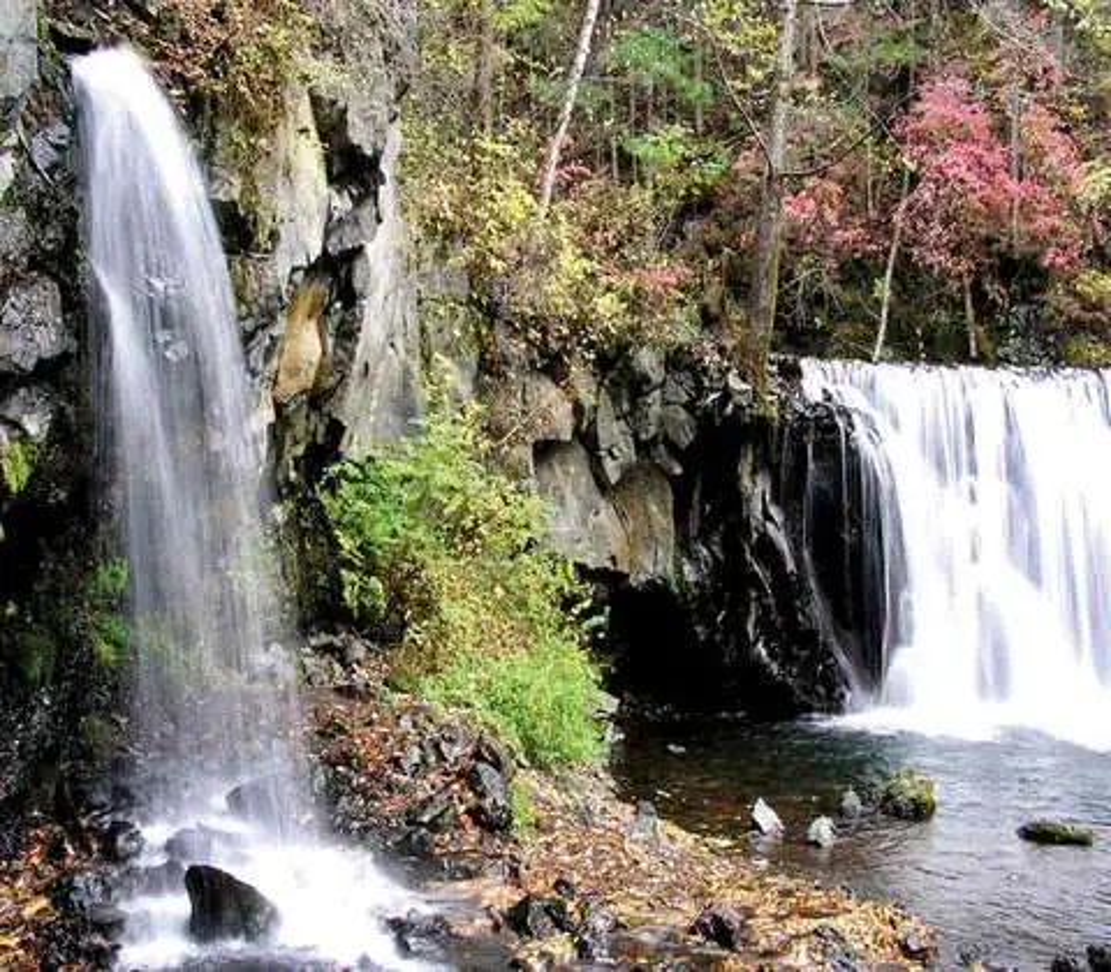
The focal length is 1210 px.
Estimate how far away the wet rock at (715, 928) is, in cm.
689.1
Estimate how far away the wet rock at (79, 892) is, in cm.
640.2
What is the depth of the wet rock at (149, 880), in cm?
666.6
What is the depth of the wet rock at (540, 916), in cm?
677.3
